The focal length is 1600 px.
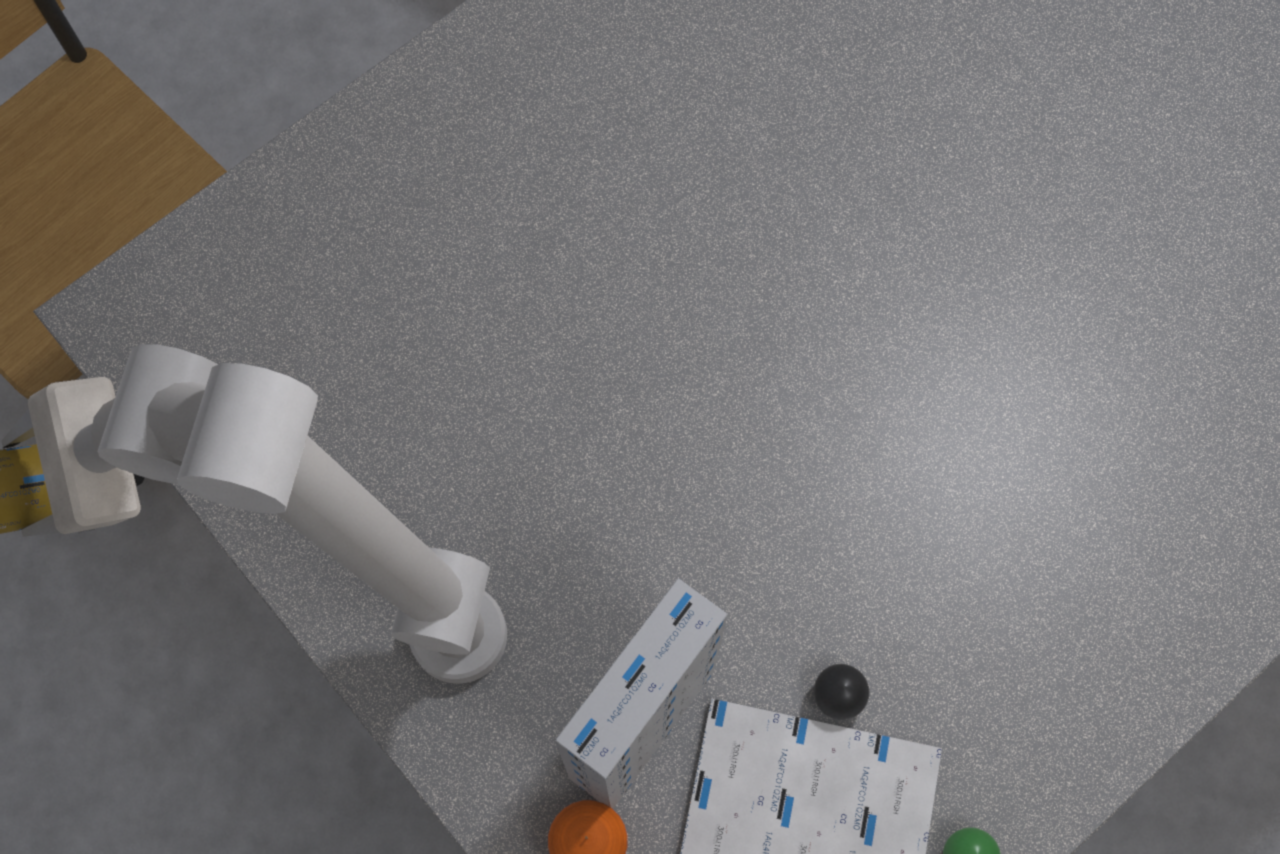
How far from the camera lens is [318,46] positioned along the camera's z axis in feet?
9.82

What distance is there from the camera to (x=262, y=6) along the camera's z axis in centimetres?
302.1

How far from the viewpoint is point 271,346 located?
5.873ft

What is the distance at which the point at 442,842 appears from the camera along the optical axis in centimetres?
252.7

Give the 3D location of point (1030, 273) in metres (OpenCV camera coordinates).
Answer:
(0.443, -0.174, 1.818)

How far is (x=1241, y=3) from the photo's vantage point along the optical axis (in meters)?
1.93

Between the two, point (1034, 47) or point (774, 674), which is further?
point (1034, 47)

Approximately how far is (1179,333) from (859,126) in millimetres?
434

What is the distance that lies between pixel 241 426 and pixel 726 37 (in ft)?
3.37

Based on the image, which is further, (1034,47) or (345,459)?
(1034,47)

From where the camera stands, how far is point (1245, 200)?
6.059 ft

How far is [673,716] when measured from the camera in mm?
1570

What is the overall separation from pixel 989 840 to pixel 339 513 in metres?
0.75

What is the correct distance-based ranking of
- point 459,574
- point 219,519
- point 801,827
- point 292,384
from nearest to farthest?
point 292,384, point 459,574, point 801,827, point 219,519

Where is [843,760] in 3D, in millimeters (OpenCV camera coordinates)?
(207, 339, 1628)

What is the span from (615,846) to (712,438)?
0.45 metres

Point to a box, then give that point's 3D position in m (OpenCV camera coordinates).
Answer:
(643,694), at (0.003, 0.230, 1.378)

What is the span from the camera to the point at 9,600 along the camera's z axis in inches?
104.48
